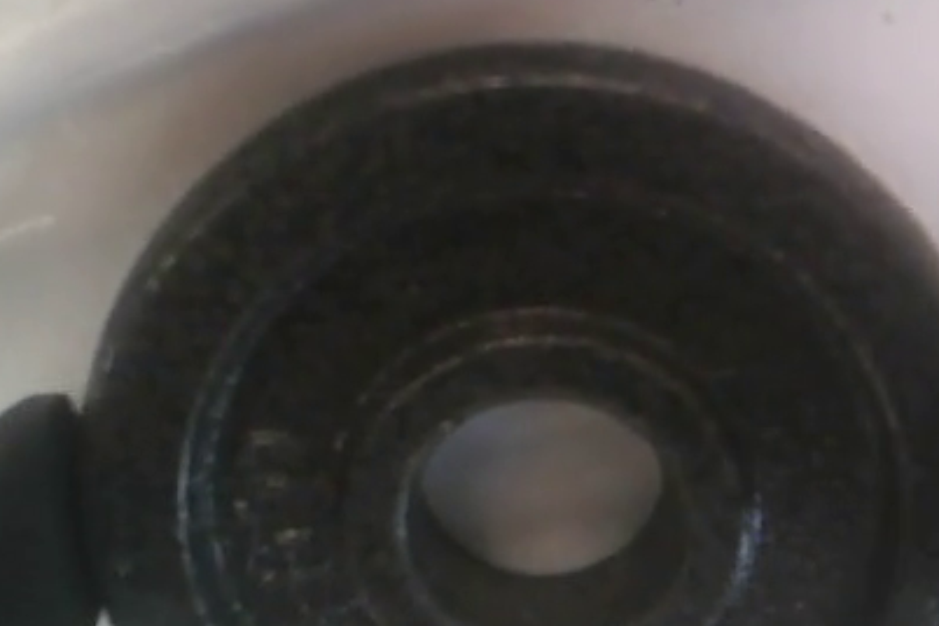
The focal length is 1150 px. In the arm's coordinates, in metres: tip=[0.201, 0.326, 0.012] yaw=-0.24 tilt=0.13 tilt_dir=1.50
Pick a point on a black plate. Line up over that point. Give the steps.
Black plate: at (540, 465)
Going straight down, the gripper lands at: (515, 534)
Offset right in the picture: about 0.002 m
Offset up in the picture: about 0.007 m
Picture right, in the arm's axes = (cos(yaw), sin(yaw)) = (cos(-0.24), sin(-0.24)) = (0.971, -0.238)
Picture up, in the arm's axes = (-sin(yaw), cos(yaw)) = (0.238, 0.971)
Move = offset right * picture right + offset up * picture up = 0.002 * (0.971, -0.238) + 0.007 * (0.238, 0.971) = (0.004, 0.006) m
New position = tip + move = (0.201, 0.326) + (0.004, 0.006) = (0.205, 0.332) m
Length of the move = sqrt(0.004^2 + 0.006^2) = 0.007 m
Lined up before the move (within 0.02 m)? 0.007 < 0.02, so yes
